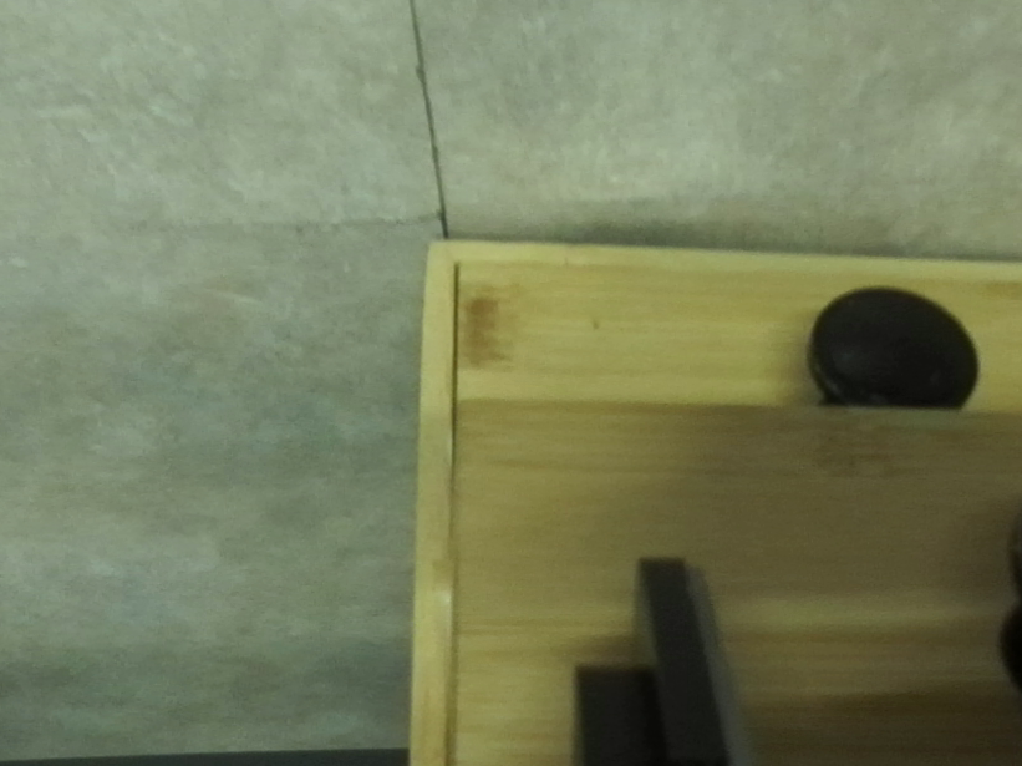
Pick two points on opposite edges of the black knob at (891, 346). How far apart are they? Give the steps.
Physical span: about 3.1 cm
Edges: (809, 344), (975, 350)
Span in pixels = sqrt((975 - 809)^2 + (350 - 344)^2) = 166 px
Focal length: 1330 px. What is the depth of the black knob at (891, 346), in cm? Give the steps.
Distance from the camera = focal length * physical span / span in pixels = 1330 * 3.1 / 166 = 24.8 cm
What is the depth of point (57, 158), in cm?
25.9
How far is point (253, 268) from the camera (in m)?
0.288
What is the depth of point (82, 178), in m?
0.264
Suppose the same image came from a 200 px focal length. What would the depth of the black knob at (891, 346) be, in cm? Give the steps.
Distance from the camera = focal length * physical span / span in pixels = 200 * 3.1 / 166 = 3.7 cm
